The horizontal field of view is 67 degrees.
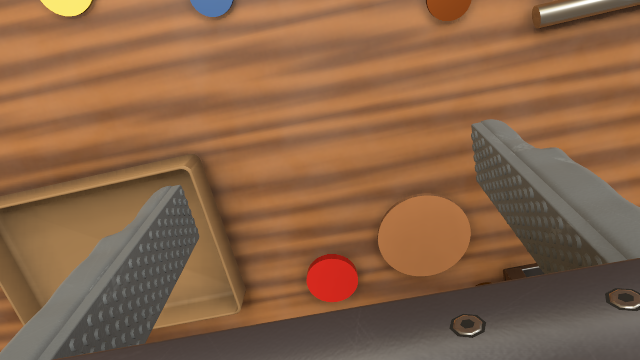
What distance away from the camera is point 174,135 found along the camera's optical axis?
44.1 centimetres

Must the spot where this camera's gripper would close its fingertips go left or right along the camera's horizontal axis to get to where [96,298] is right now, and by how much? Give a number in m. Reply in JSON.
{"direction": "left", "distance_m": 0.058}

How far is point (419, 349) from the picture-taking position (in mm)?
64

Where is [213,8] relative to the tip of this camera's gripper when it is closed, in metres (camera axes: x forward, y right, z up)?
(0.208, -0.090, 0.141)

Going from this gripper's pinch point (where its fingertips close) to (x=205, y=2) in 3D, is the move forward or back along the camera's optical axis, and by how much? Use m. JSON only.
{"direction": "forward", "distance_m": 0.206}

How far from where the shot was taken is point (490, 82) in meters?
0.419

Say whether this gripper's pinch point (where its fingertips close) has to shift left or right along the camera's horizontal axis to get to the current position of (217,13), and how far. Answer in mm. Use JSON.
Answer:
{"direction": "left", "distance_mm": 87}

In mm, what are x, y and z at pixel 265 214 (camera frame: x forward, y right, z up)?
(471, -53, -34)

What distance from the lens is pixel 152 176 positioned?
0.454 metres

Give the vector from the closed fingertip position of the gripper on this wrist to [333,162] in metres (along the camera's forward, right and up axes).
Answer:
(0.263, 0.009, 0.017)

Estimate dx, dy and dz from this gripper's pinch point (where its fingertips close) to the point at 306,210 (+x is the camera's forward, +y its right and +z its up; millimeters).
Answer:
(283, -16, -28)

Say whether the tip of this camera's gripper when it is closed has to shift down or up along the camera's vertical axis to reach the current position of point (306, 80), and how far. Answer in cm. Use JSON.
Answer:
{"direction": "up", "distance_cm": 8.8}

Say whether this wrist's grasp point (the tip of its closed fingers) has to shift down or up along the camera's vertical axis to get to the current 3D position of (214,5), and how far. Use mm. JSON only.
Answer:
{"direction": "up", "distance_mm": 143}

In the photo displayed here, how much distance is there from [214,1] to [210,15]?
12mm

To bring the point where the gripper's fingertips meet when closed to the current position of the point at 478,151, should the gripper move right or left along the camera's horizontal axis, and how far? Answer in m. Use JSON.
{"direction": "right", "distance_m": 0.053}

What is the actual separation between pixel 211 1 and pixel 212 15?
0.035 feet

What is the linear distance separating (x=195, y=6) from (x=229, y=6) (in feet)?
0.091

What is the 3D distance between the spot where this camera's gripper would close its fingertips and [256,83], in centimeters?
25.8

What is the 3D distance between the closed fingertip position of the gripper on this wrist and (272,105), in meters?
0.256

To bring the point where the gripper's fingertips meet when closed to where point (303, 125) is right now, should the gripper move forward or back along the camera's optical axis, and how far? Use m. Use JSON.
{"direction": "forward", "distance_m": 0.250}
